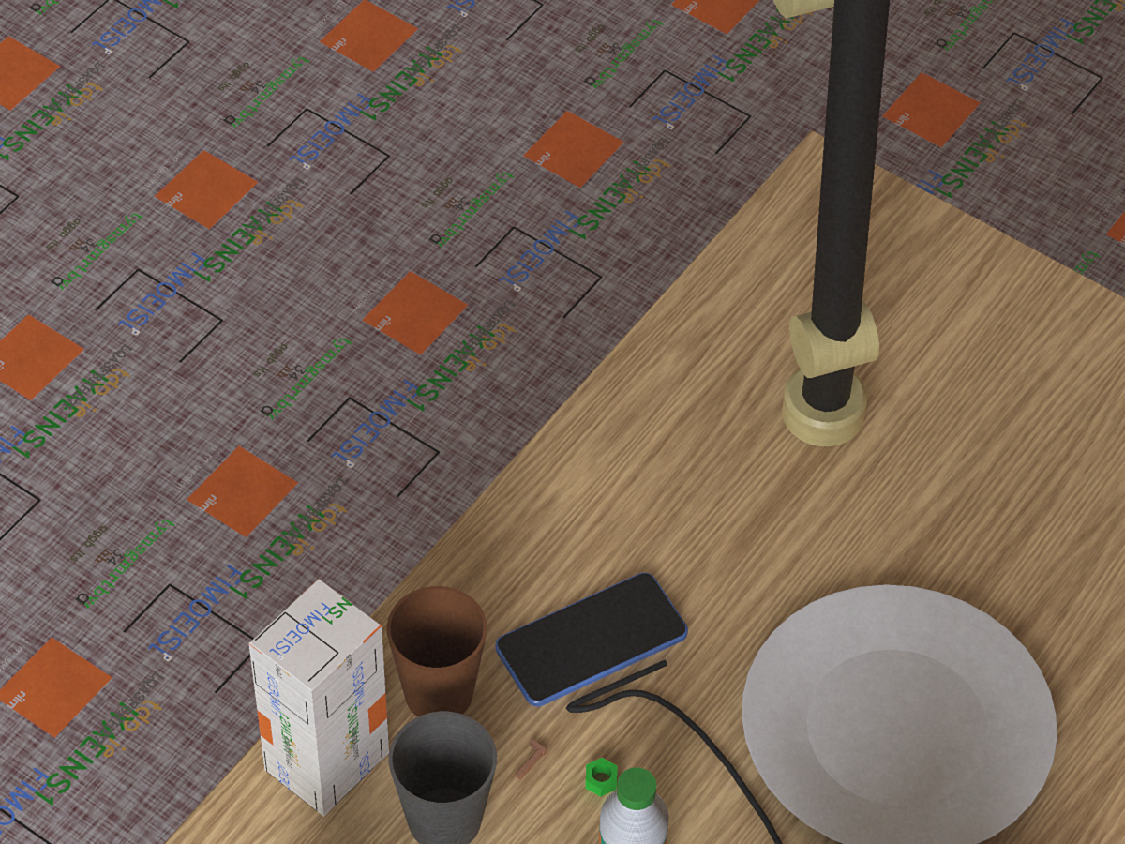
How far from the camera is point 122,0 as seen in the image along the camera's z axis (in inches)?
155.78

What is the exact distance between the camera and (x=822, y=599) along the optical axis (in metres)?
2.571

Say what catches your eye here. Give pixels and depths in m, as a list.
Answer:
- hex key [532, 759]: 2.490 m
- box [321, 696]: 2.321 m

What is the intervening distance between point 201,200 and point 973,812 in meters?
1.628

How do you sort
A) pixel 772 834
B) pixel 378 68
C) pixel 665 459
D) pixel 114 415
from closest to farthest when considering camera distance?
1. pixel 772 834
2. pixel 665 459
3. pixel 114 415
4. pixel 378 68

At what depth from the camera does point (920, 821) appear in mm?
2457

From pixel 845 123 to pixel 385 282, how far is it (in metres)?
1.360

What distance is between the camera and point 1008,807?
2458mm

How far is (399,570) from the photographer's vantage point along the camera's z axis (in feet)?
11.273

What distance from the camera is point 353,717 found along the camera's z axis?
2.396 metres

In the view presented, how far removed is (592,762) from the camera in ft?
8.137

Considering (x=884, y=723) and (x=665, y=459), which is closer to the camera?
(x=884, y=723)

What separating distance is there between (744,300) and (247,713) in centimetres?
85.9

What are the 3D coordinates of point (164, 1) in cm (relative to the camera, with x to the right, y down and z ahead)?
(-52.2, -55.1, 395.7)

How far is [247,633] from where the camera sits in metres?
3.383

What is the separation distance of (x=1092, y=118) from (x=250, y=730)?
1.369 metres

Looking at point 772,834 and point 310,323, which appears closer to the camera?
point 772,834

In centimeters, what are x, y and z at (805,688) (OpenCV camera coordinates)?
(20.4, 22.4, 253.4)
